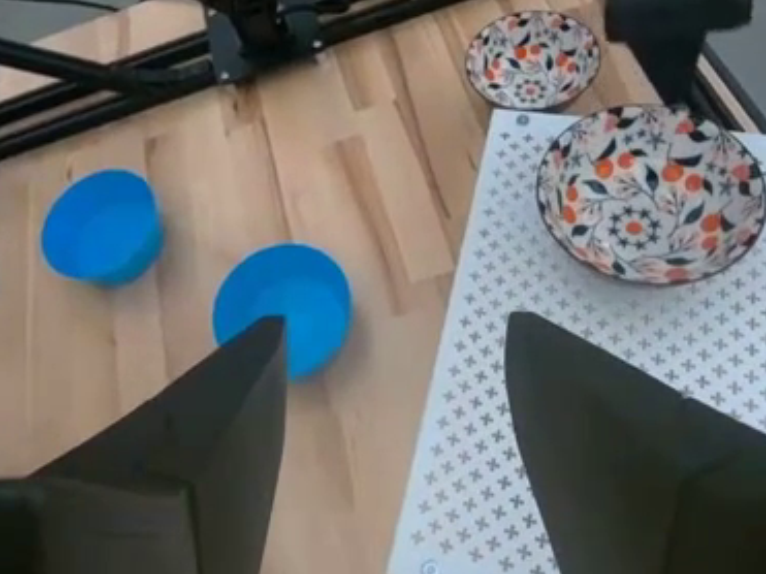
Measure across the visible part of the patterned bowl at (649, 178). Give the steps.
Actual size ≈ 10.5 cm
Edge pixels: (652, 108), (652, 283)
Size in the image = 283 - 108 = 175 px
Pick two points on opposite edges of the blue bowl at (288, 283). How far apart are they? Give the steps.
Actual size ≈ 11.3 cm
Edge pixels: (228, 277), (345, 334)
Size in the image = √((345 - 228)² + (334 - 277)²) = 130 px
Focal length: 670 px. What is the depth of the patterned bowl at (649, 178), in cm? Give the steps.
Distance = focal length · actual size / size in the image = 670 · 10.5 / 175 = 40.2 cm
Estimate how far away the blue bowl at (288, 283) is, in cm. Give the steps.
Distance = focal length · actual size / size in the image = 670 · 11.3 / 130 = 58.2 cm
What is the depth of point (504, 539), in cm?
35.3
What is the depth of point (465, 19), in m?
0.724
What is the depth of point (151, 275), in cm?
65.0
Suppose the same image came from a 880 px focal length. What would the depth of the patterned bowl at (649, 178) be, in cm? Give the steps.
Distance = focal length · actual size / size in the image = 880 · 10.5 / 175 = 52.8 cm
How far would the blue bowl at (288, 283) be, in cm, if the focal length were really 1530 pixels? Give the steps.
Distance = focal length · actual size / size in the image = 1530 · 11.3 / 130 = 133.0 cm
